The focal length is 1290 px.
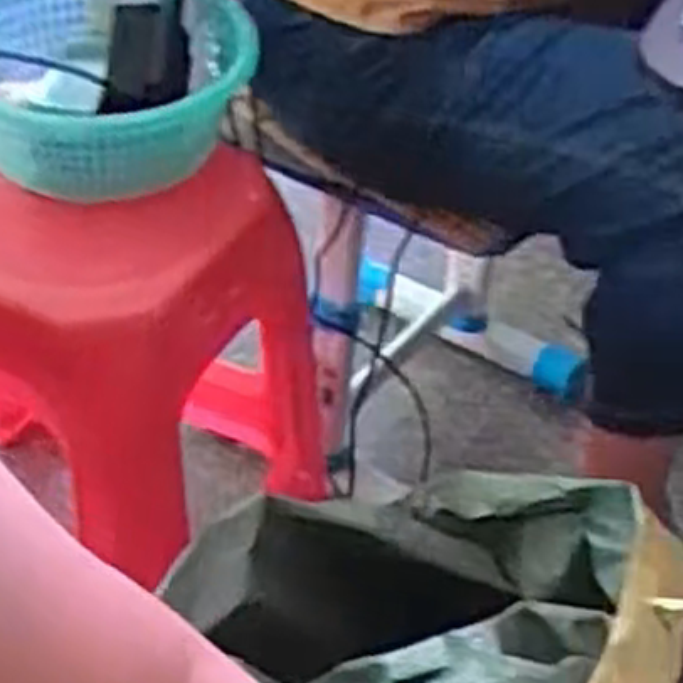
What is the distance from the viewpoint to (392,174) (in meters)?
1.127

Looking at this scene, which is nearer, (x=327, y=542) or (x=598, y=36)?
(x=327, y=542)

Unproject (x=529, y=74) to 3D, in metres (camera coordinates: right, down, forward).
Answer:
(0.139, -0.198, 1.006)

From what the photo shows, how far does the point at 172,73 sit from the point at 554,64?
0.304m

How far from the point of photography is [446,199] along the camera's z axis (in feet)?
3.651

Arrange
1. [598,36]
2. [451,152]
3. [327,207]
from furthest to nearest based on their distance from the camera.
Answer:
[327,207] > [451,152] > [598,36]

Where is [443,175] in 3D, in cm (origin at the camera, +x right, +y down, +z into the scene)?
(8.3, -13.6, 110.0)

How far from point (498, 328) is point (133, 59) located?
0.678 metres

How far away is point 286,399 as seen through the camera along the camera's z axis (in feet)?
4.123

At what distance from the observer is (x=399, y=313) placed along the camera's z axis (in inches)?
64.69

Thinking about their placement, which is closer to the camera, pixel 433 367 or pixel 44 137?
pixel 44 137

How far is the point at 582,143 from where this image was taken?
100.9cm

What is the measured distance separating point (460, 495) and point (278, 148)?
44.1cm

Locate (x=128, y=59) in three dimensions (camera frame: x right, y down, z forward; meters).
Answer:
(-0.175, -0.229, 1.074)

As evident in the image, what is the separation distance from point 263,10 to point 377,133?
146mm

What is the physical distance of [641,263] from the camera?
3.466ft

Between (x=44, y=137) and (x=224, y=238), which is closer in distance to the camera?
(x=44, y=137)

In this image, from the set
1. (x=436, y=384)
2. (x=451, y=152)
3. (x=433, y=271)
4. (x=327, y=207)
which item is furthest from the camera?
(x=433, y=271)

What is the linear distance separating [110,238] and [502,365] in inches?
27.89

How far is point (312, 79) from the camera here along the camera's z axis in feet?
3.673

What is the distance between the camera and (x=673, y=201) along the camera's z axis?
973 mm

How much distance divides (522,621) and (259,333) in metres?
0.505

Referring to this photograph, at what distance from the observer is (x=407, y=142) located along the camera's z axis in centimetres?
110.0
